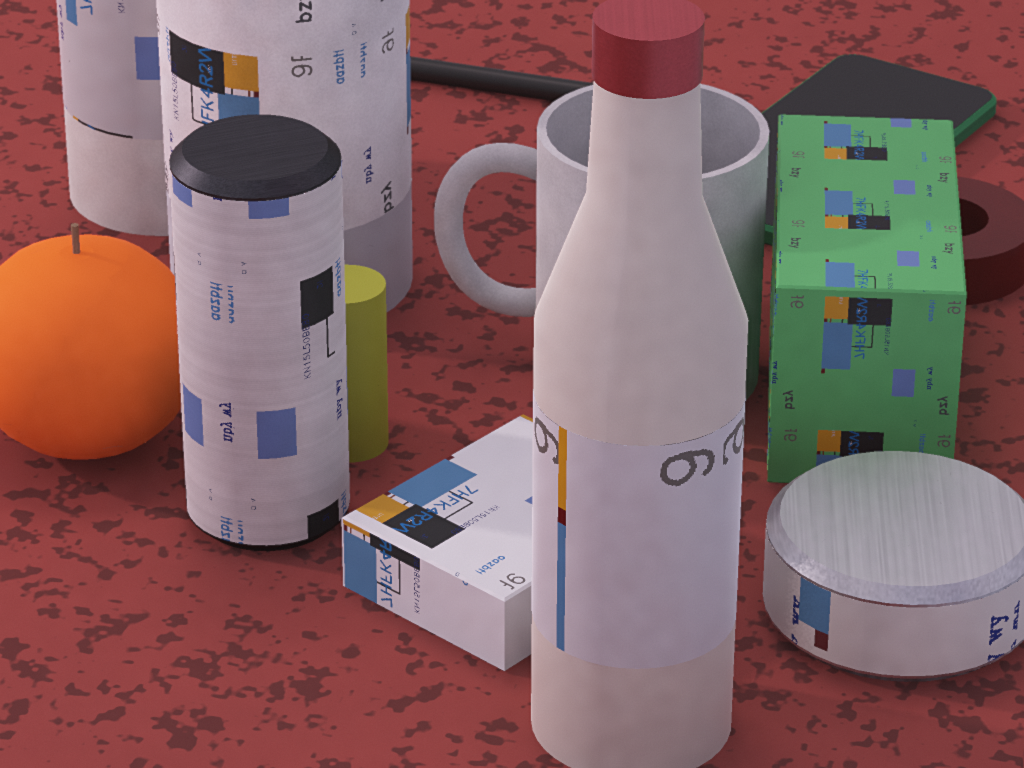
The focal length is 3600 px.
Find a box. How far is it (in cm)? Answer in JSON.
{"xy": [864, 291], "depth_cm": 115.2}
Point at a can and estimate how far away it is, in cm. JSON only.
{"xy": [261, 330], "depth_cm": 110.9}
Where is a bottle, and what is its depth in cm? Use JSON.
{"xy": [638, 424], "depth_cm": 98.9}
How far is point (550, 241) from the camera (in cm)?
120.7
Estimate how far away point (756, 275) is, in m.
1.217
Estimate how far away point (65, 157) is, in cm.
139.3
